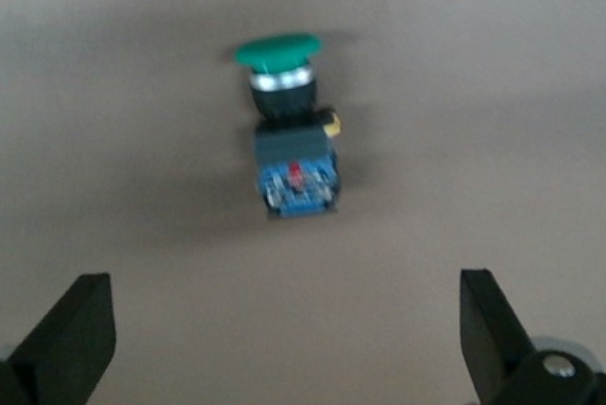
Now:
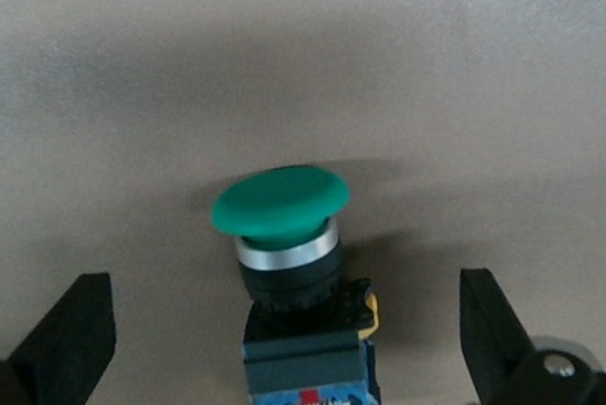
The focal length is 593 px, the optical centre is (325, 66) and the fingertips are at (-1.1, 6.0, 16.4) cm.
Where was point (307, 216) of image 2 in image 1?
[294, 54]
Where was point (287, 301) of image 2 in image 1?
[282, 110]
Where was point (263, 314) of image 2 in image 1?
[266, 118]
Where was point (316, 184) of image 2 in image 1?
[300, 41]
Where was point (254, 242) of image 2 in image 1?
[261, 72]
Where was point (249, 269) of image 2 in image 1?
[258, 91]
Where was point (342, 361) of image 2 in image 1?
[315, 143]
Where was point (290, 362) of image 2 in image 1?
[283, 144]
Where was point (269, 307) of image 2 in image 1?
[270, 114]
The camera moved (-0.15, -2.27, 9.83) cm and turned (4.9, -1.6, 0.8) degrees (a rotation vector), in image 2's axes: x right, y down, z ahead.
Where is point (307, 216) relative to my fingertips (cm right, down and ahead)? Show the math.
In image 1: (294, 54)
Lens distortion: small
Corrected for the turn = (294, 54) rotated by (-4.9, 1.6, -0.8) degrees = (311, 105)
Disparity in y = 105 − 216 = -111 px
Pixels from centre = 105 − 66 = 39 px
Depth = (focal length × move down − pixels from centre × move ahead) / disparity = (593 × (-2.27) − 39 × 9.83) / (-111) = (-1346.11 − 383.37) / (-111) = -1729.48 / (-111) = 15.6 cm
Right of the camera = (x − centre x) × depth / focal length = (307 − 325) × 15.6 / 593 = -0.5 cm
Down from the camera = (y − centre y) × depth / focal length = (216 − 66) × 15.6 / 593 = 3.9 cm
Offset = (right, down, depth) − fingertips = (-0.5, 3.9, 15.6) − (-1.1, 6.0, 16.4) = (0.6, -2.1, -0.8) cm
Between the fingers? no
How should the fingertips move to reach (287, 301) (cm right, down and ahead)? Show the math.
In image 1: (282, 110)
Lens distortion: small
Corrected for the turn = (282, 110) rotated by (-4.9, 1.6, -0.8) degrees = (299, 162)
Disparity in y = 162 − 301 = -139 px
Pixels from centre = 162 − 66 = 96 px
Depth = (focal length × move down − pixels from centre × move ahead) / disparity = (593 × (-2.27) − 96 × 9.83) / (-139) = (-1346.11 − 943.68) / (-139) = -2289.79 / (-139) = 16.5 cm
Right of the camera = (x − centre x) × depth / focal length = (287 − 325) × 16.5 / 593 = -1.1 cm
Down from the camera = (y − centre y) × depth / focal length = (301 − 66) × 16.5 / 593 = 6.5 cm
Offset = (right, down, depth) − fingertips = (-1.1, 6.5, 16.5) − (-1.1, 6.0, 16.4) = (0.0, 0.5, 0.1) cm
Between the fingers? yes
